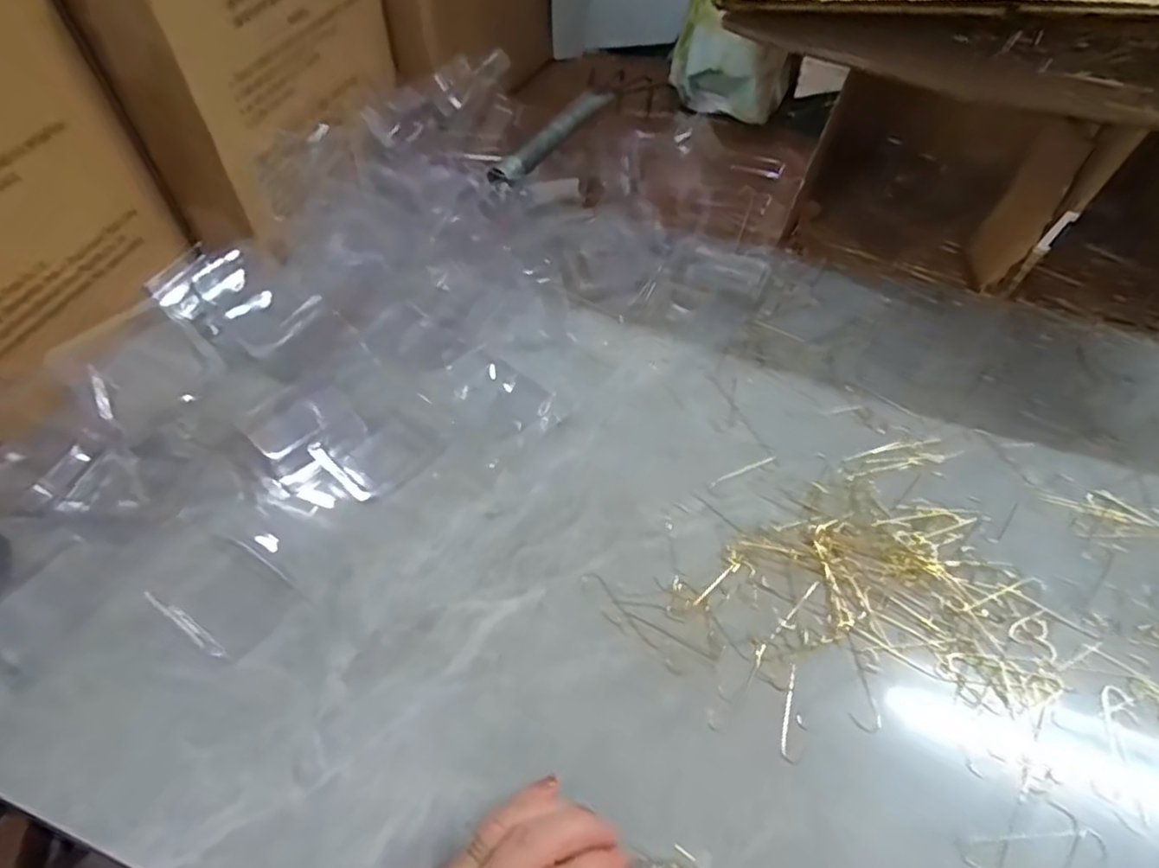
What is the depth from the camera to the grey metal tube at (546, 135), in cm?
64.5
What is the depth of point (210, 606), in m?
0.402
